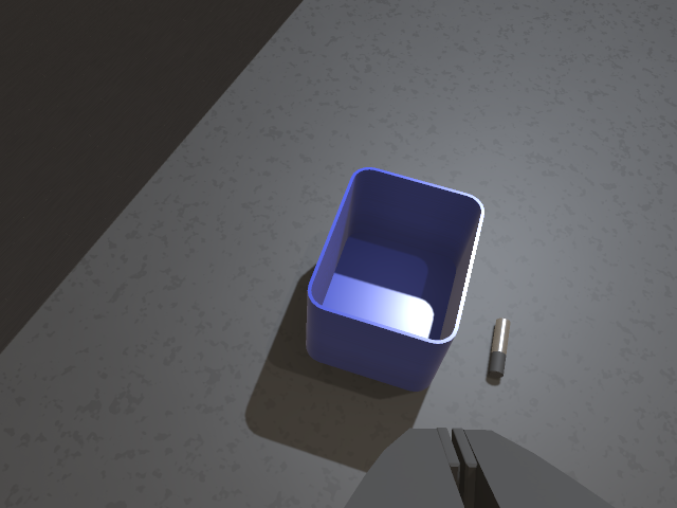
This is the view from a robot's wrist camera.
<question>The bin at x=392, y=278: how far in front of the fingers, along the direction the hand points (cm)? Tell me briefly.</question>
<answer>34.2 centimeters more.</answer>
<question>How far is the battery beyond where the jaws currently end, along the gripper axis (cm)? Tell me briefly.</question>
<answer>About 30.2 centimeters along the axis.</answer>
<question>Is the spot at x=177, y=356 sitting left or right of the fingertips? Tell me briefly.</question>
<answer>left</answer>
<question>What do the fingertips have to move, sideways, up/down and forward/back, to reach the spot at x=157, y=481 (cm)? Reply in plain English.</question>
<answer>Estimate: 14.4 centimeters to the left, 13.8 centimeters down and 23.5 centimeters forward.</answer>
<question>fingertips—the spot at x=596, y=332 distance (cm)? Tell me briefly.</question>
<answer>37.2 centimeters, roughly.</answer>
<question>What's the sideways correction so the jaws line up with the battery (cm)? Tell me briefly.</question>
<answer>From here, 8.6 centimeters to the right.</answer>
